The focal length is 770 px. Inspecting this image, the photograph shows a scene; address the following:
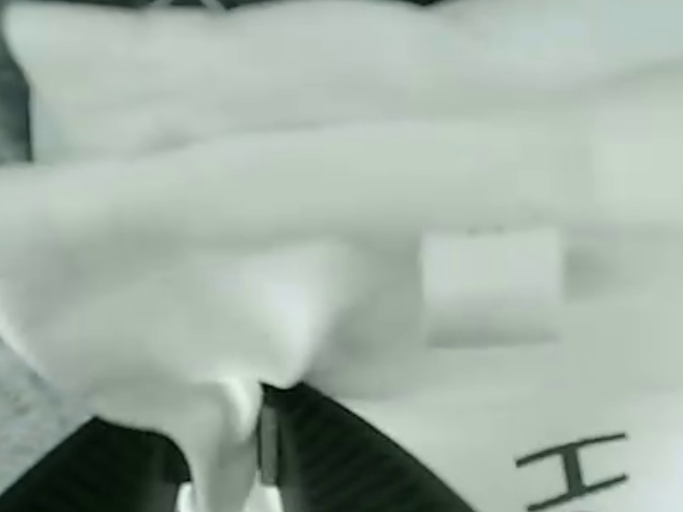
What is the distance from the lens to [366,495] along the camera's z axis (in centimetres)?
9.9

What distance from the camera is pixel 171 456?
11.0 cm

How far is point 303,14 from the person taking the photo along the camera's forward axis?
89mm

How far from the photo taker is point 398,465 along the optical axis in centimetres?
10.5

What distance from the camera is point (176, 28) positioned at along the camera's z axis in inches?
3.39

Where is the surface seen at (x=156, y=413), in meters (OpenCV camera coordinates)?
(-0.028, 0.024, 0.114)

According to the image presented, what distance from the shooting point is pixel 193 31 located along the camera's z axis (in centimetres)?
8.7

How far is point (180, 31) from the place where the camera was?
8.6cm

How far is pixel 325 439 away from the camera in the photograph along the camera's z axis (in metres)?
0.111

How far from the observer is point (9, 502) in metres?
0.093
